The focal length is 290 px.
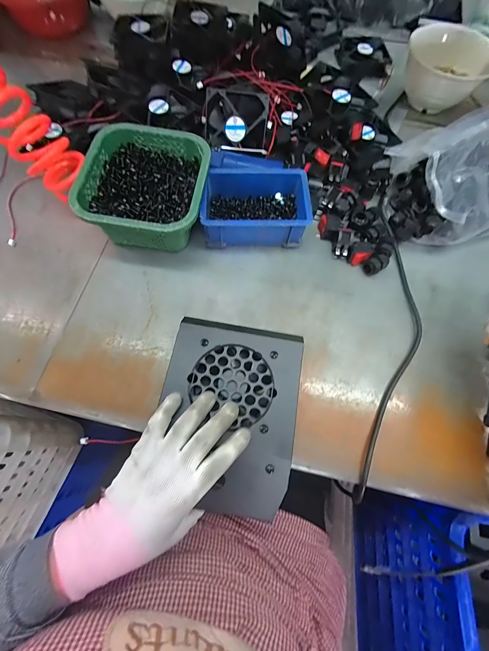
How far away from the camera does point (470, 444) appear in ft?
1.077

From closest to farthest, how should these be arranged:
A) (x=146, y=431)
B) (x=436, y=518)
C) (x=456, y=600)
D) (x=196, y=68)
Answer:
(x=146, y=431), (x=456, y=600), (x=436, y=518), (x=196, y=68)

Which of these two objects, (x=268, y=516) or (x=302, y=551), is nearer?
(x=268, y=516)

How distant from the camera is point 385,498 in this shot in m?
0.545

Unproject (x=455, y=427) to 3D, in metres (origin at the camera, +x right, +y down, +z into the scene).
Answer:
(0.249, 0.120, 0.338)

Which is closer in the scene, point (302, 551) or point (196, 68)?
point (302, 551)

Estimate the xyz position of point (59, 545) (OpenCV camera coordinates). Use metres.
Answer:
(-0.156, 0.186, 0.243)

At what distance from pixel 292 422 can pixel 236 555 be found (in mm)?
183

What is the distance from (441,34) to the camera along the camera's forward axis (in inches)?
19.47

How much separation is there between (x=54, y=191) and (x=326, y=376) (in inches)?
17.09

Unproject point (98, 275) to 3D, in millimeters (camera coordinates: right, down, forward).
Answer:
(-205, -71, 402)

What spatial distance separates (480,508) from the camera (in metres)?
0.308

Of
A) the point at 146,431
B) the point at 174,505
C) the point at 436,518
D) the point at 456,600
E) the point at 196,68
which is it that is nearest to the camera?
the point at 174,505

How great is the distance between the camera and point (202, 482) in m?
0.265

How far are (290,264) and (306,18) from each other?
59.8 centimetres

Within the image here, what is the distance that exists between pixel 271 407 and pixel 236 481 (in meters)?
0.082

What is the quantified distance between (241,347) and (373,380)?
0.169 meters

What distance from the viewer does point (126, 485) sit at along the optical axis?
0.263 metres

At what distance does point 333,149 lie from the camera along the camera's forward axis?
17.83 inches

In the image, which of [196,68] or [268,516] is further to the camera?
[196,68]

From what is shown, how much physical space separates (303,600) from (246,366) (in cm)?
29.0

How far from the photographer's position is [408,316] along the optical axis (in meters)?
0.380

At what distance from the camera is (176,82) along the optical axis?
0.469m
